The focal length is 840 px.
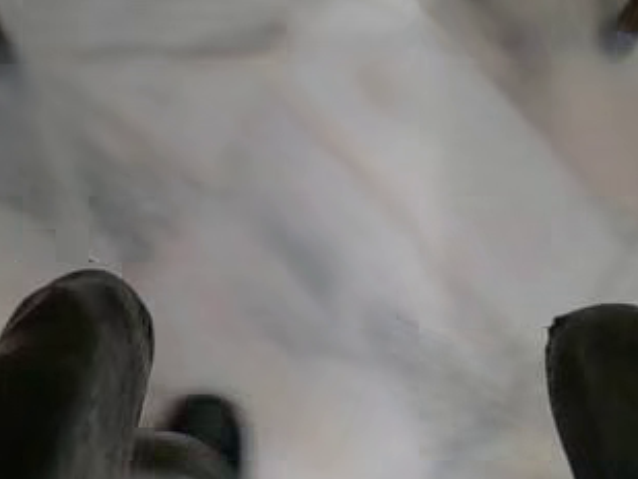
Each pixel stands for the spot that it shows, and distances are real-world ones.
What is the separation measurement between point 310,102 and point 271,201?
79 mm

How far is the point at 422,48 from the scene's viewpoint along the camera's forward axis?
24.75 inches

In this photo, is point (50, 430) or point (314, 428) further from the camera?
point (314, 428)

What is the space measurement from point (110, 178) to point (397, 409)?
0.889 ft

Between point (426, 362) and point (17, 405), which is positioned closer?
point (17, 405)

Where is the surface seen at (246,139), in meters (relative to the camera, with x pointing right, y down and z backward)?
(-0.054, -0.073, -0.615)

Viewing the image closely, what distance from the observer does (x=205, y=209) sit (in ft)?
2.00

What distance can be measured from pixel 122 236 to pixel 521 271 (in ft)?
0.97

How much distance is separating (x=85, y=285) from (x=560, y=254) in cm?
57.3

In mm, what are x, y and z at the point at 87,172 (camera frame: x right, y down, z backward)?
(-169, -49, -603)

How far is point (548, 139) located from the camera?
0.63 metres

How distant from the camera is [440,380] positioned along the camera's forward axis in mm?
619

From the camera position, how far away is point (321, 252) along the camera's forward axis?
0.62 meters

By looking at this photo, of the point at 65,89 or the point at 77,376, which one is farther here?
the point at 65,89

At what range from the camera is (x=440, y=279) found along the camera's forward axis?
622 millimetres

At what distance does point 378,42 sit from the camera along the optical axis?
2.056ft

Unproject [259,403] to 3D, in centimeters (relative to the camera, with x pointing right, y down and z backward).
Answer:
(-4.5, 12.1, -60.8)

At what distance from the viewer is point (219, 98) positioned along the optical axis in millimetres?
614

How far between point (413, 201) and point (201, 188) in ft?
0.52

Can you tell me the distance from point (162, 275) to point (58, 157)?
0.11 metres

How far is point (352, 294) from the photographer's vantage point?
61.6cm
